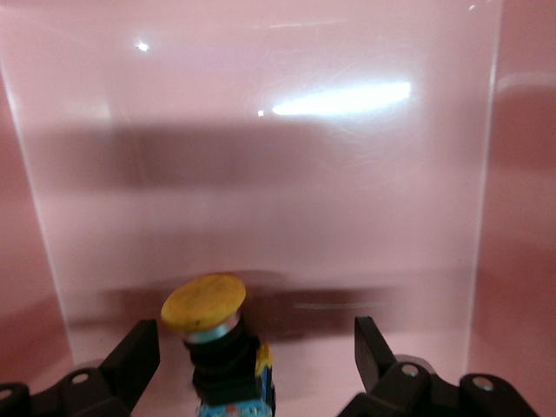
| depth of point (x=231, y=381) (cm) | 14.9 |
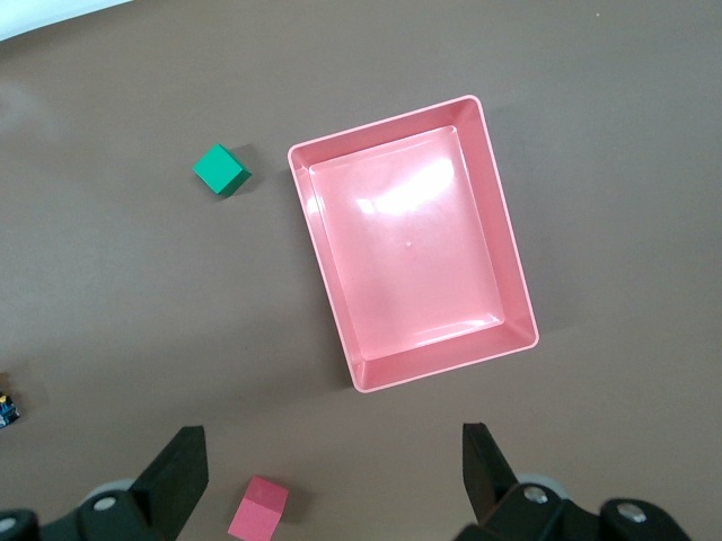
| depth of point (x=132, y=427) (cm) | 66.6 |
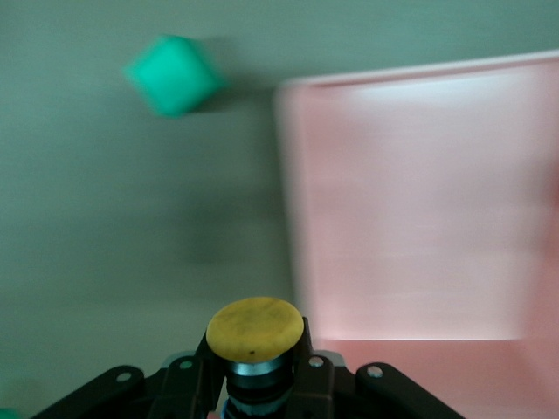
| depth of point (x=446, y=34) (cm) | 27.5 |
